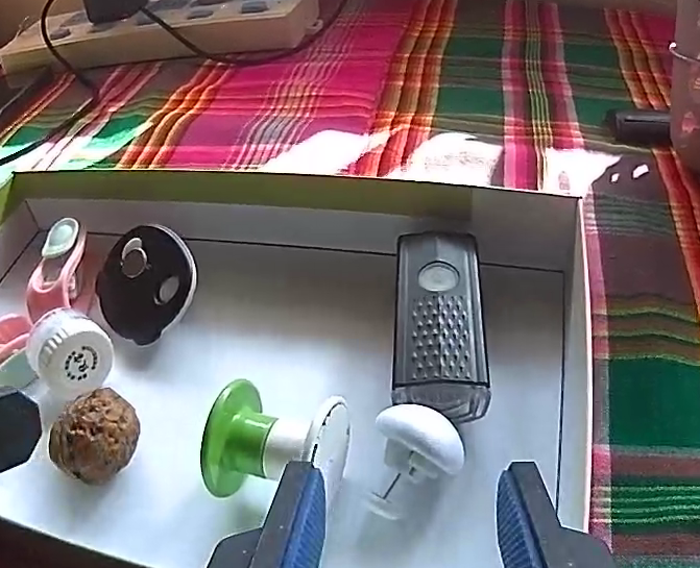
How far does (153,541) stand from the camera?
0.553 ft

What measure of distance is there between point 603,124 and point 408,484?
23.1 centimetres

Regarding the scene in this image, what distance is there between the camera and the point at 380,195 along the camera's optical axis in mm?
226

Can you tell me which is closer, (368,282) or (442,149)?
(368,282)

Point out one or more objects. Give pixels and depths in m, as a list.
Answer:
- white knob (417, 446): 0.158 m
- green-ended spool (271, 438): 0.161 m
- dark remote (438, 326): 0.186 m

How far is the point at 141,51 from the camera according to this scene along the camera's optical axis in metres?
0.427

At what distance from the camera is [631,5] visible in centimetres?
44.4

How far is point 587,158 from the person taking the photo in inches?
11.26

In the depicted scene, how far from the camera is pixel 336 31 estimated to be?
1.400ft

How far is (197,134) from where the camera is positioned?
32.8cm

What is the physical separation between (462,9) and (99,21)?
10.89 inches

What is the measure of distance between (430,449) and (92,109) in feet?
1.093

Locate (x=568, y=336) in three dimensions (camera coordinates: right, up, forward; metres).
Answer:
(0.070, -0.016, 0.198)

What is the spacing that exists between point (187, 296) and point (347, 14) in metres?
0.318

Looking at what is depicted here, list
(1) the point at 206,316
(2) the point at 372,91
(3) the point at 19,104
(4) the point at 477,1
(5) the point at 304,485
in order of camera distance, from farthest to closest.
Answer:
1. (4) the point at 477,1
2. (3) the point at 19,104
3. (2) the point at 372,91
4. (1) the point at 206,316
5. (5) the point at 304,485

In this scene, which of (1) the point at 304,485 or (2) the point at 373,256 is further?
(2) the point at 373,256

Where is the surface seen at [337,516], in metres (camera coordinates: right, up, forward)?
(-0.004, -0.064, 0.170)

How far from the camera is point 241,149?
31.6 cm
